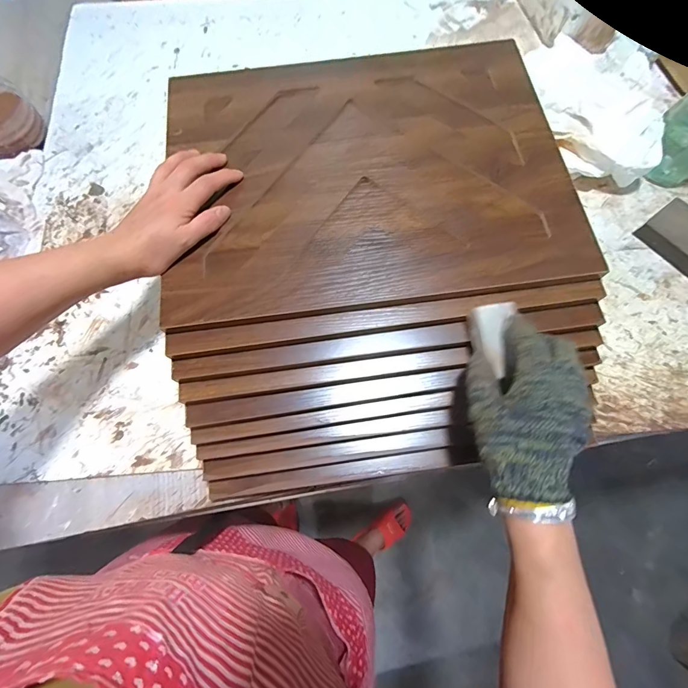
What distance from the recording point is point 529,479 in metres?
0.27

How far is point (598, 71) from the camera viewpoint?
53.1cm

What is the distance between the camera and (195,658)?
0.20 meters

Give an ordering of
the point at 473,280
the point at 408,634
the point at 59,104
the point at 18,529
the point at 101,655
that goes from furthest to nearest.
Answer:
the point at 408,634 → the point at 59,104 → the point at 18,529 → the point at 473,280 → the point at 101,655

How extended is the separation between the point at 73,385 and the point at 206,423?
216 millimetres

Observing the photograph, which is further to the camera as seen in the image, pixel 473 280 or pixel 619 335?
pixel 619 335

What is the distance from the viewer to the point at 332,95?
1.380 feet

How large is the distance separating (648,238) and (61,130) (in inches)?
34.94

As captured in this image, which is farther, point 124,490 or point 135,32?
point 135,32

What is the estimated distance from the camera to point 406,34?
0.63m

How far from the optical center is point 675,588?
122.2cm

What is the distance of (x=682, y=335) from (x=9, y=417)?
0.84 m

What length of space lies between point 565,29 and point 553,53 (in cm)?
3.4

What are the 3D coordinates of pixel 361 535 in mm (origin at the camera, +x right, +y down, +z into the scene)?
(55, 616, 1150)

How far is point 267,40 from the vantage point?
2.048ft

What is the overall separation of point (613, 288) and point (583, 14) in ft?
1.43

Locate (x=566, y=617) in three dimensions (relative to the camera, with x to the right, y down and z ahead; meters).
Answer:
(0.156, 0.192, 0.250)

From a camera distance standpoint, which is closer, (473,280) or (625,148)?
(473,280)

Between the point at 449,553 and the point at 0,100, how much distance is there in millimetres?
1492

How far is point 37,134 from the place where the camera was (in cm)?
55.6

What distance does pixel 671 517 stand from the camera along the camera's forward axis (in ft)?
4.17

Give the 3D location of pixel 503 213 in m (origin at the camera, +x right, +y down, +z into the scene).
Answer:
(0.163, -0.133, 0.364)

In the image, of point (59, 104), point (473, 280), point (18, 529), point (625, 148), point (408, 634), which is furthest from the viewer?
point (408, 634)
